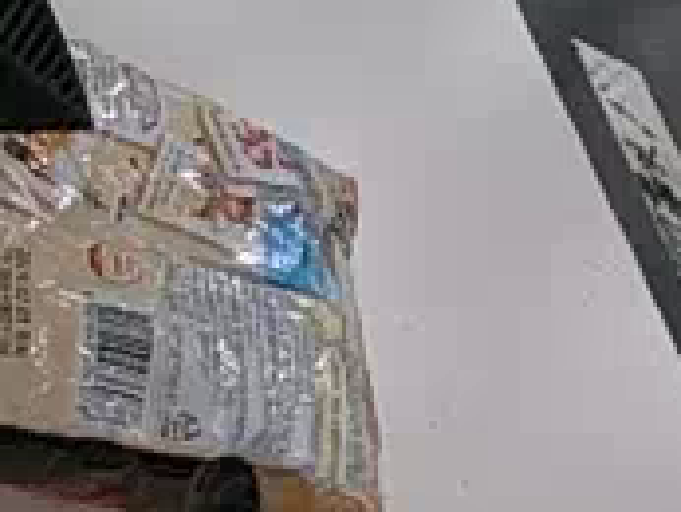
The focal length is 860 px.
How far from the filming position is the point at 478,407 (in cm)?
38.7

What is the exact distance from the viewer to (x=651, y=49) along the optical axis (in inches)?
132.66

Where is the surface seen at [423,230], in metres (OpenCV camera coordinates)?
(0.043, -0.012, 0.440)

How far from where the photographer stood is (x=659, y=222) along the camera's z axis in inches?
99.97

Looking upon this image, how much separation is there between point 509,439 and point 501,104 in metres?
0.257

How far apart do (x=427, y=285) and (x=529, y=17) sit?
255.0 cm

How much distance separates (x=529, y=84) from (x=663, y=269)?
1.937m

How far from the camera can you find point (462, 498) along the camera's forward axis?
350 millimetres

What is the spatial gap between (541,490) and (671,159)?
272.4 cm

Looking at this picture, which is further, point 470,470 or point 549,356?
point 549,356

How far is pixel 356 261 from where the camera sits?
396 millimetres

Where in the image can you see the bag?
[33,289]

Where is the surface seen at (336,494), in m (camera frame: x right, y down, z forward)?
(-0.001, 0.072, 0.254)

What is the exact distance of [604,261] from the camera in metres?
0.531

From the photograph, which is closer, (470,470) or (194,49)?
(470,470)

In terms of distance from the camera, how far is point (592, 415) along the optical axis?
1.428 ft

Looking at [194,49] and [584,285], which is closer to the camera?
[194,49]

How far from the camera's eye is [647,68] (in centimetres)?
321.3
